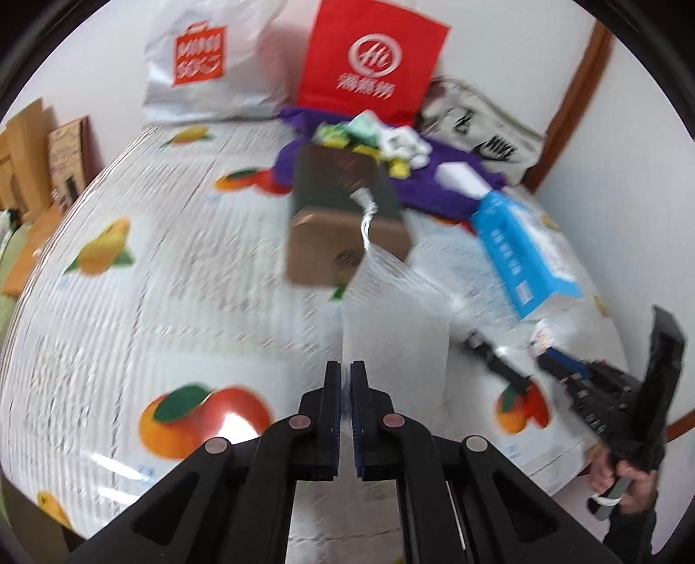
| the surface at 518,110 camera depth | 48 centimetres |
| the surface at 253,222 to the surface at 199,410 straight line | 16 centimetres |
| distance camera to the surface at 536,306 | 21 centimetres |
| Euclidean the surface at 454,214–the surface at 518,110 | 58 centimetres |
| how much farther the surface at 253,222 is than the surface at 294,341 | 5 centimetres |
